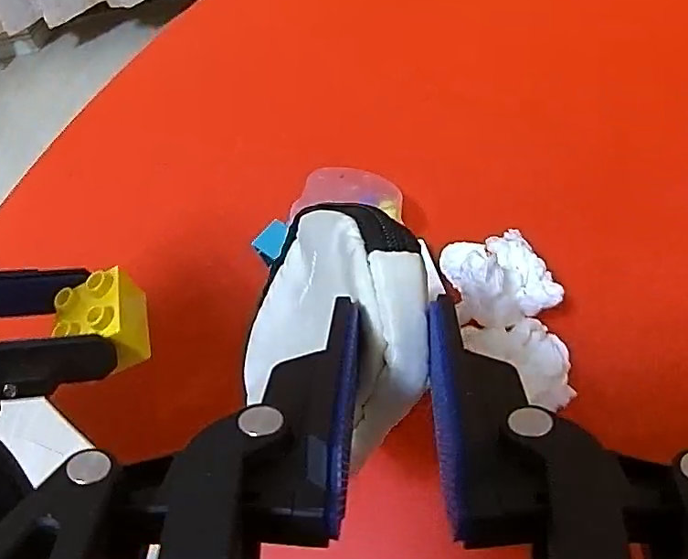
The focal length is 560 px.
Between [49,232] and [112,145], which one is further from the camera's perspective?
[112,145]

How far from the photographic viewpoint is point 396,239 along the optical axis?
0.439 feet

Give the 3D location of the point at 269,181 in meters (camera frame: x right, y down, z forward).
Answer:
(-0.048, -0.061, 0.350)

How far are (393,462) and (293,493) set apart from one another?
0.574 feet

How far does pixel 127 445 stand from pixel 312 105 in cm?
25.4

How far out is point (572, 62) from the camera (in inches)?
13.46

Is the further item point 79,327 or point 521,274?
point 521,274

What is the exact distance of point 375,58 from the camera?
395mm

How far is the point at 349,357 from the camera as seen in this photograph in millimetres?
101

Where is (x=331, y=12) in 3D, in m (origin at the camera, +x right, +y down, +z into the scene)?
(-0.014, -0.228, 0.445)

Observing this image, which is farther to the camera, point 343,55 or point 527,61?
point 343,55

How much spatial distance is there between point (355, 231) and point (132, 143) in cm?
33.7

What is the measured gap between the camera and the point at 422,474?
0.233 meters

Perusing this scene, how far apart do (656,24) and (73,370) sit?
16.76 inches

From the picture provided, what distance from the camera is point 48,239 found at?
0.377 m

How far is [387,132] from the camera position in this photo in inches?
13.71

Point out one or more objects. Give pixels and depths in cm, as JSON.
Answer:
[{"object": "white zip pouch", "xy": [303, 306], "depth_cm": 15.8}]

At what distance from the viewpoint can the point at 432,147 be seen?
33.2cm
